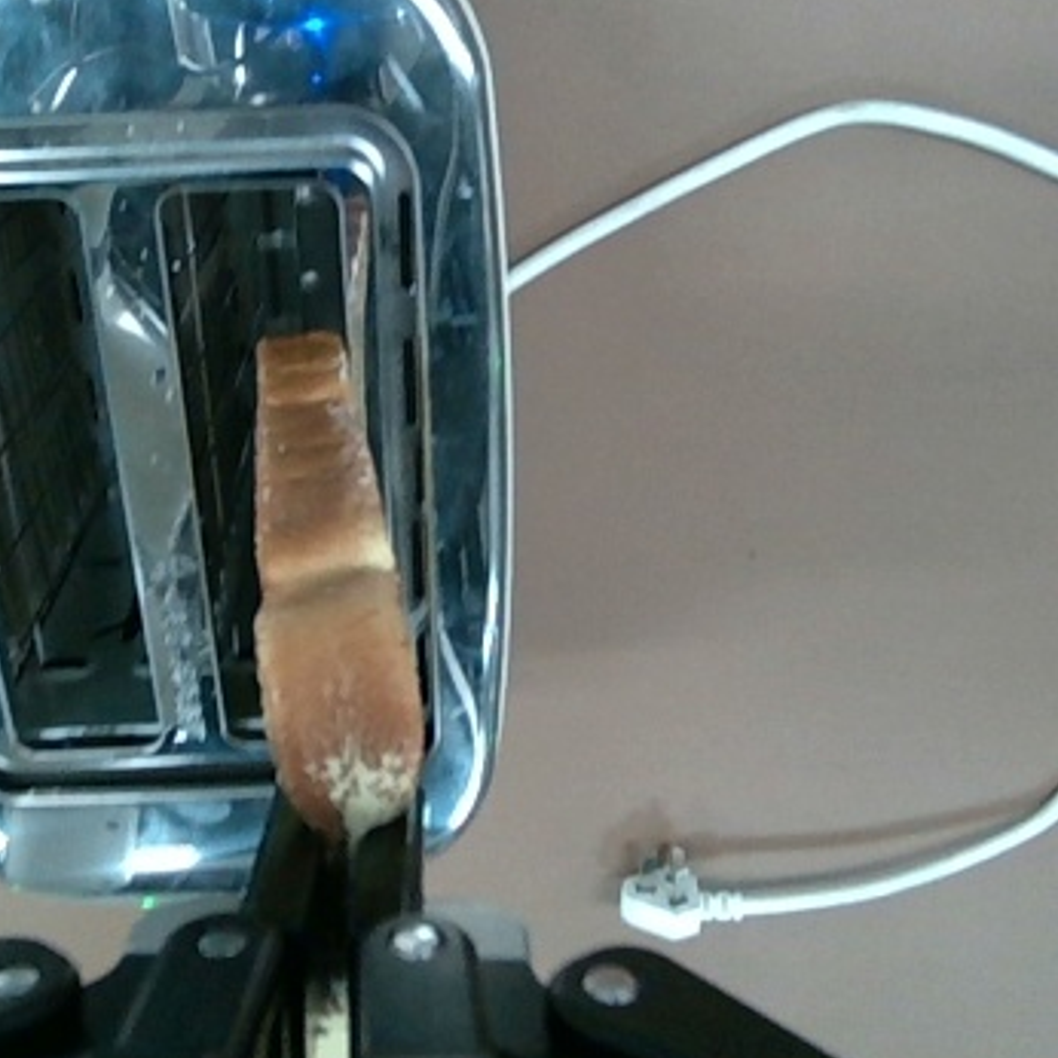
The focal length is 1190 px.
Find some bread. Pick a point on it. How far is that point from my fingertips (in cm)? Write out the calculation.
Where the fingertips would meet: at (354, 855), depth ≈ 16.4 cm
Bread: at (334, 634), depth ≈ 14.4 cm
Forward = object depth − fingertip depth = 14.4 − 16.4 = -2.0 cm
Right of the fingertips ≈ -0.1 cm
Down from the fingertips ≈ -3.4 cm
Straight-line distance = √(forward² + right² + down²) = √((-2.0)² + (-0.1)² + (-3.4)²) = 3.9 cm
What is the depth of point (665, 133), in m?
0.413
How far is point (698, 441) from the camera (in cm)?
46.3
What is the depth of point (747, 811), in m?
0.543
